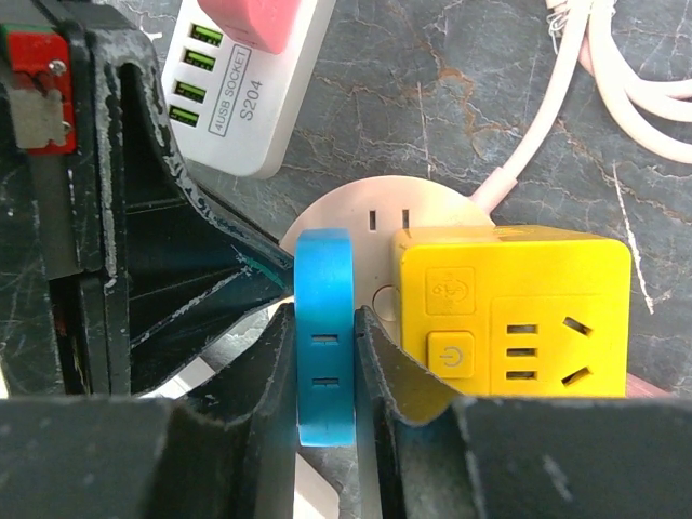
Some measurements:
Does pixel (336, 376) lie farther from the camera than pixel (625, 239)? (Y/N)
Answer: N
camera to pixel (579, 199) distance pls
Give it in mm. Roughly is fine.
Answer: 204
Please give distance of pixel (579, 199) from pixel (294, 314). Give it in mm. Roughly is fine.
Answer: 141
So how far away from us is pixel (294, 314) in this picture? Give it in mm. Roughly is fine.
Answer: 133
